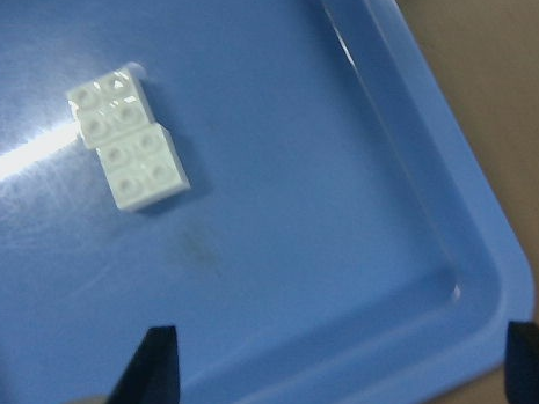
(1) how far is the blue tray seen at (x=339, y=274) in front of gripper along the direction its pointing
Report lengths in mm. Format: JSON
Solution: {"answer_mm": 100}
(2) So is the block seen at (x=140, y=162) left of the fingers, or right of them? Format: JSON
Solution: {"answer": "left"}
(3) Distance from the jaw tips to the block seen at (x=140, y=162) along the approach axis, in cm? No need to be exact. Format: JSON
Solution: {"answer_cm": 10}
